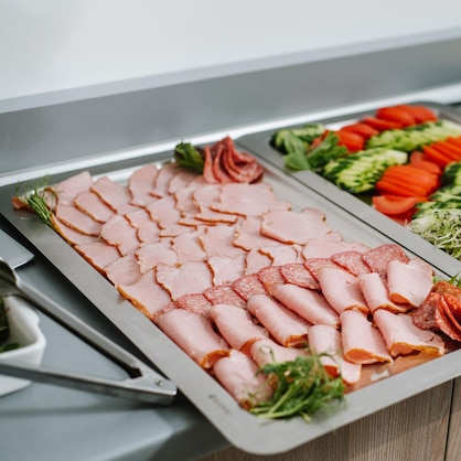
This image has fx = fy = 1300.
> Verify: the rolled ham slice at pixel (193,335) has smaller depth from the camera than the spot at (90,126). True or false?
True.
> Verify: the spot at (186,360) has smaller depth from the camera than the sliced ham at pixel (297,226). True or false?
True.
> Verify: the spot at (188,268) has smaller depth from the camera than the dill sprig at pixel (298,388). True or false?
False.
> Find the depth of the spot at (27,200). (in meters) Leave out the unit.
1.459
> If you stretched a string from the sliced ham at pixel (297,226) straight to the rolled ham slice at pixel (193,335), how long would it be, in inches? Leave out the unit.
9.4
